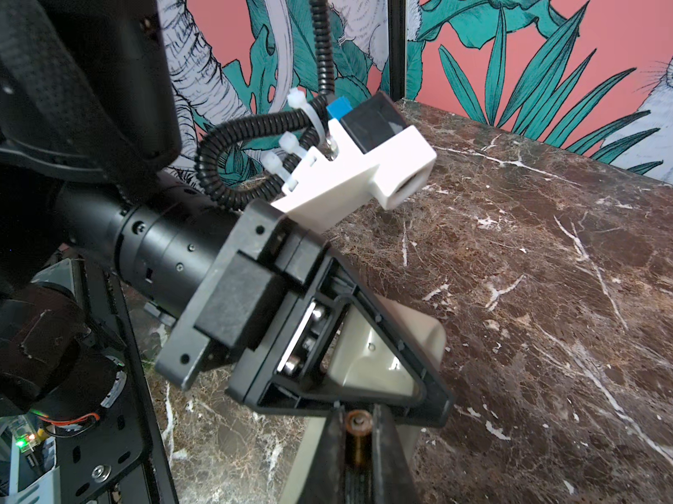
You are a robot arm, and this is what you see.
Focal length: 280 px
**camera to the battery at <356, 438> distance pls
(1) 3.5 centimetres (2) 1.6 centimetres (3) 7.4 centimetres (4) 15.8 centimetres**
(3)

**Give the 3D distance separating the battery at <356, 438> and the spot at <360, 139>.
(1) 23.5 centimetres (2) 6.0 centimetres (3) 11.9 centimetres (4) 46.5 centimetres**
(3)

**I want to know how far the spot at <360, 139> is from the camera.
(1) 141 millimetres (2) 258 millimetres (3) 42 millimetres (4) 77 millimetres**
(1)

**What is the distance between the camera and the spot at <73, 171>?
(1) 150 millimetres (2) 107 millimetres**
(2)

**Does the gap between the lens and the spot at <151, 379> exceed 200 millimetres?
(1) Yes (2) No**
(1)

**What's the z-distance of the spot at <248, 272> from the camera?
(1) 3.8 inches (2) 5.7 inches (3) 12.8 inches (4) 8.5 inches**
(1)

